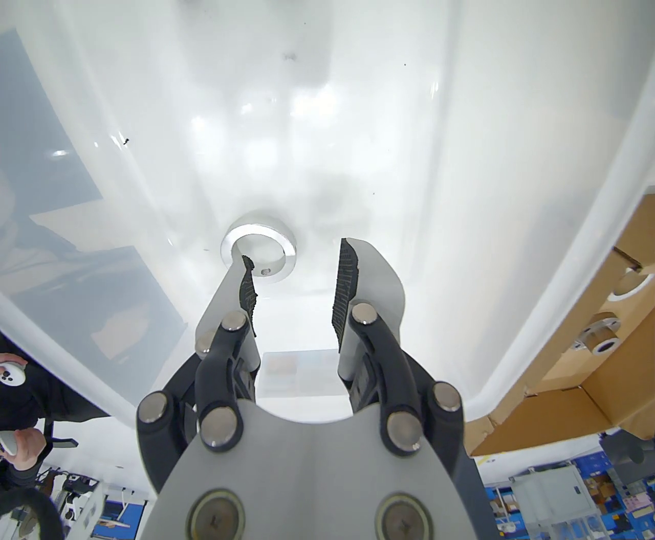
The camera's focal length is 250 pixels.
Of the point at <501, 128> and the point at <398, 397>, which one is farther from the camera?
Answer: point at <501, 128>
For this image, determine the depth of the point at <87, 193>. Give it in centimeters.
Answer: 15.2
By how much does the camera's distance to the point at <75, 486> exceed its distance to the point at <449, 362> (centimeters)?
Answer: 352.8
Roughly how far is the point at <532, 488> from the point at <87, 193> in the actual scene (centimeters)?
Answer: 643.4
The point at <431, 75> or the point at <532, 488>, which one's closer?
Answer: point at <431, 75>
